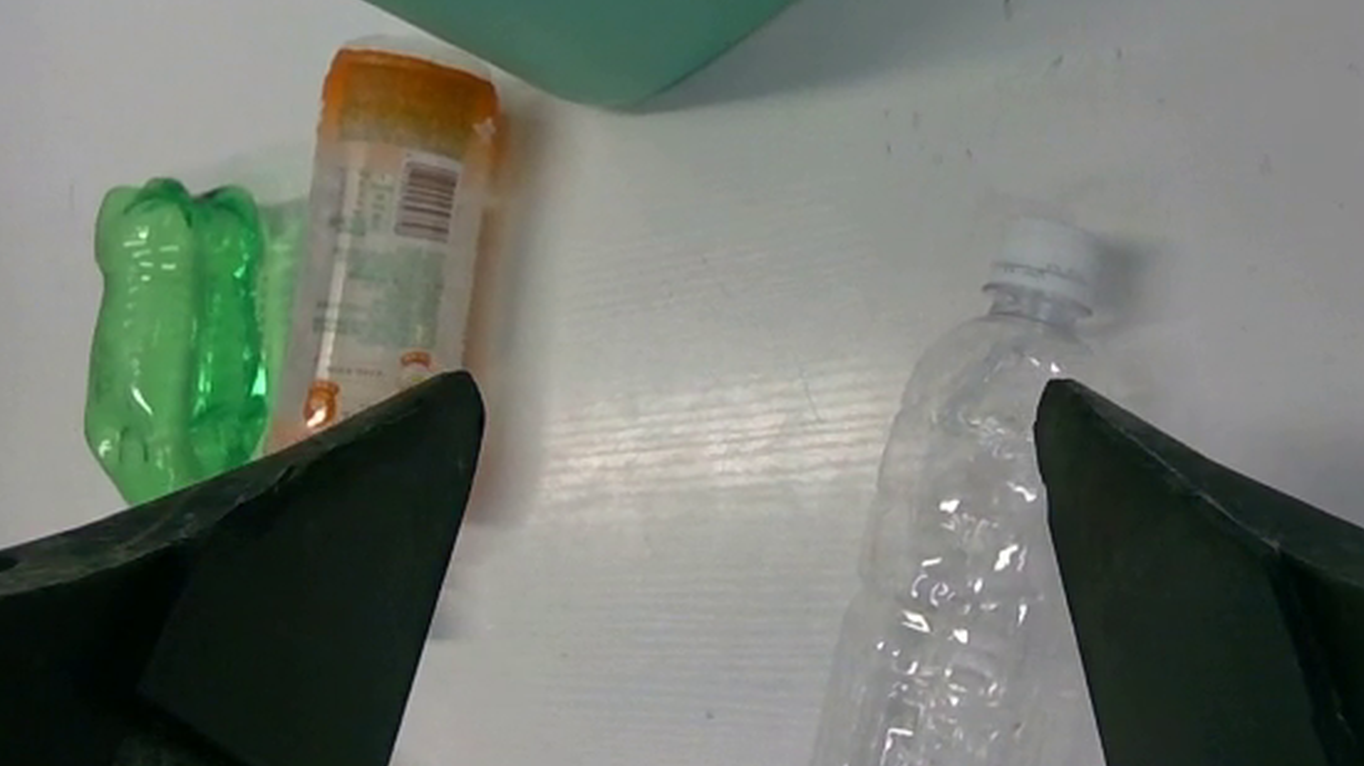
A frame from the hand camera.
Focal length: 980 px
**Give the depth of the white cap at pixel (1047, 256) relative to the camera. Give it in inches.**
roughly 10.9 inches

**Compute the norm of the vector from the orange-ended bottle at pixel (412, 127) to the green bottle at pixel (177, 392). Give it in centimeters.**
roughly 15.2 centimeters

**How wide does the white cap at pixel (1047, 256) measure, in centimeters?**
roughly 2.8 centimeters

